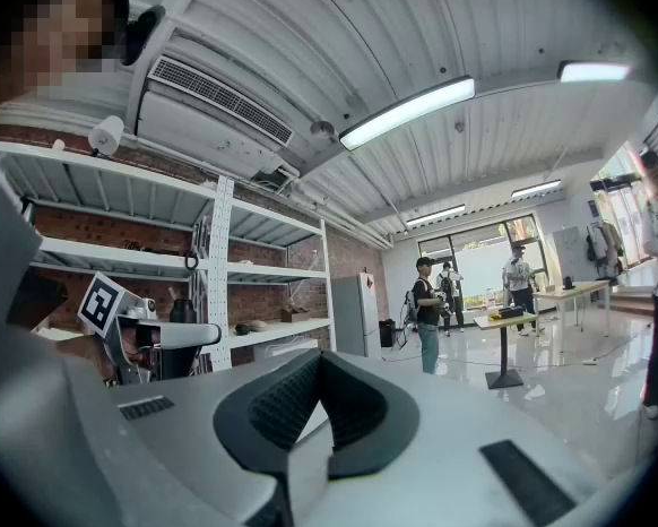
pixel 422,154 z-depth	1.87 meters
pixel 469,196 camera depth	2.86 meters
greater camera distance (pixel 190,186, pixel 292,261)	pixel 292,261
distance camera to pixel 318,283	2.41 meters
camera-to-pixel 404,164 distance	2.08 meters
